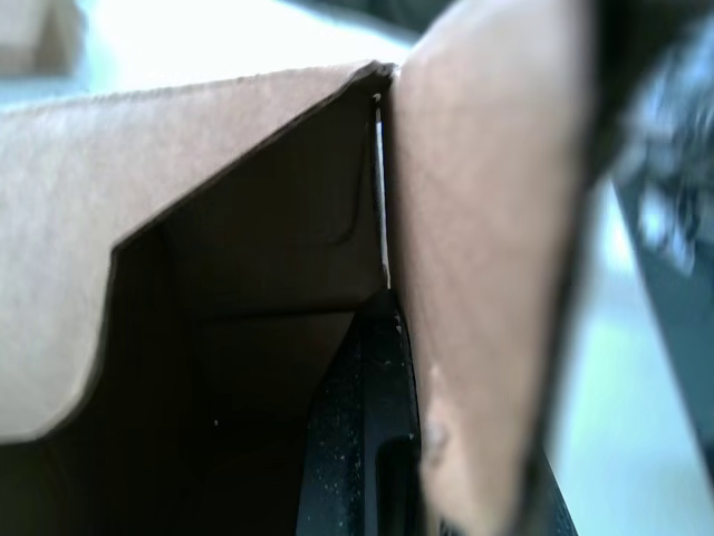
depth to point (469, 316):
53 millimeters
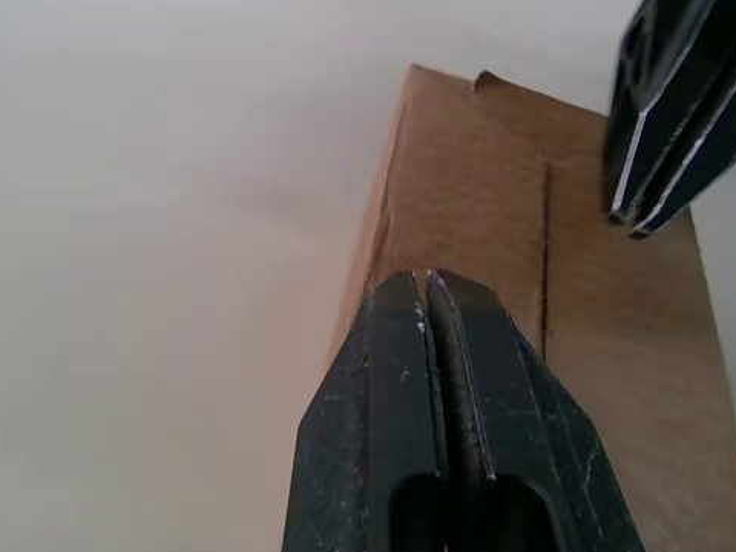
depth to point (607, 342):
107 millimeters
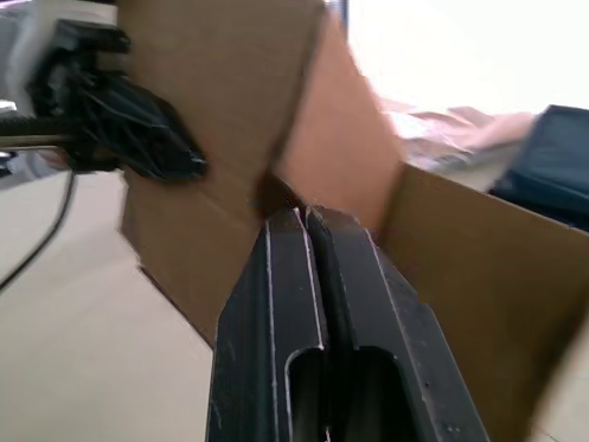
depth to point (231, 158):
129 millimeters
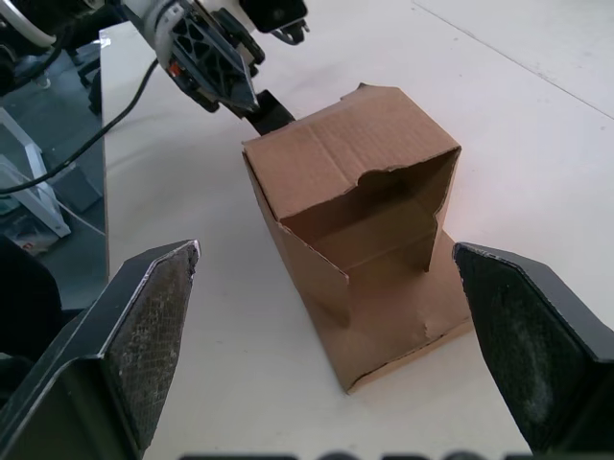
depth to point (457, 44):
389 millimeters
